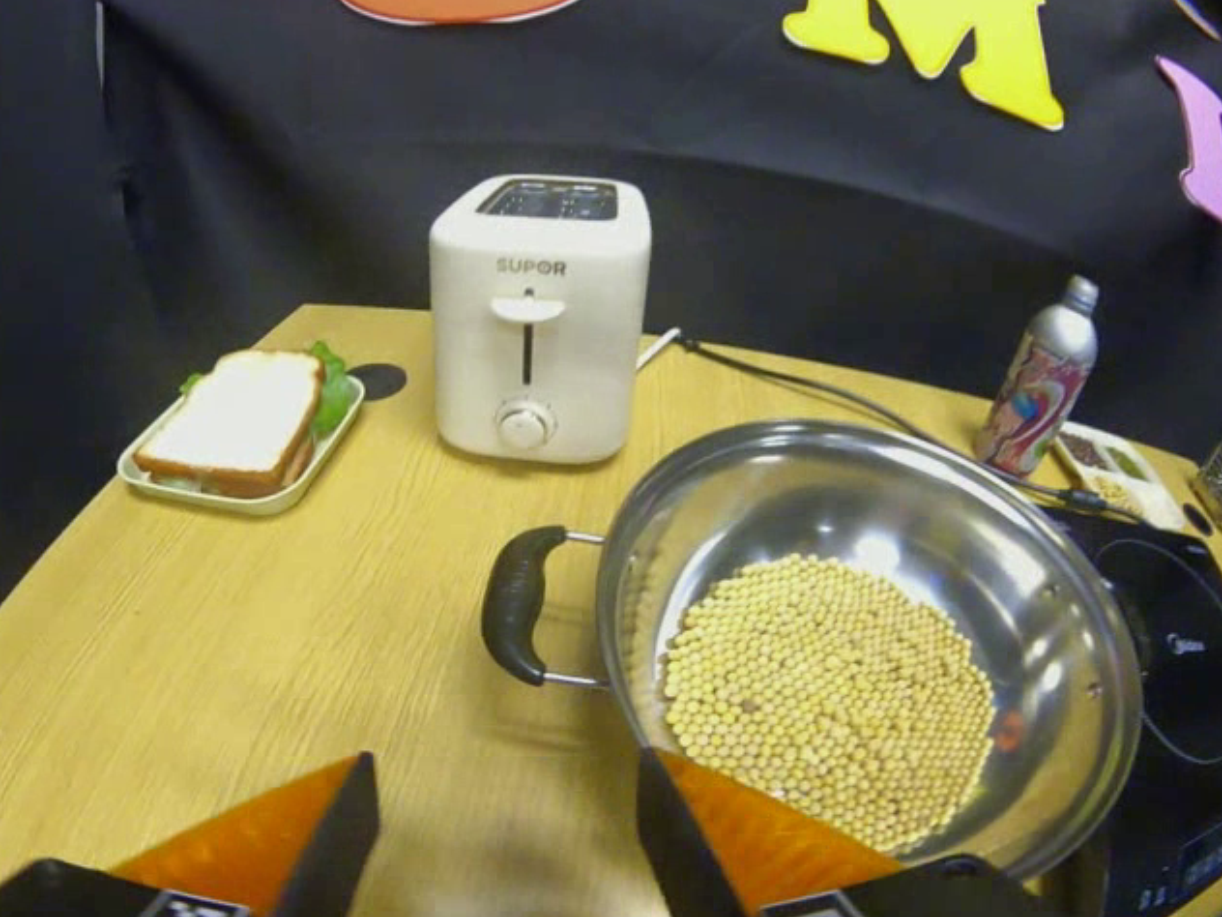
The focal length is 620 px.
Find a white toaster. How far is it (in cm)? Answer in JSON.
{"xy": [540, 238], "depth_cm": 28.7}
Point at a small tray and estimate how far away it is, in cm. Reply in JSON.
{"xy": [283, 500], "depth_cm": 32.8}
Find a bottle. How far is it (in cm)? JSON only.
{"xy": [1021, 418], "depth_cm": 36.1}
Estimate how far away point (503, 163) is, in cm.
52.1
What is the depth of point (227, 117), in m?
0.466
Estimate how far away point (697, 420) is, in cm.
44.0
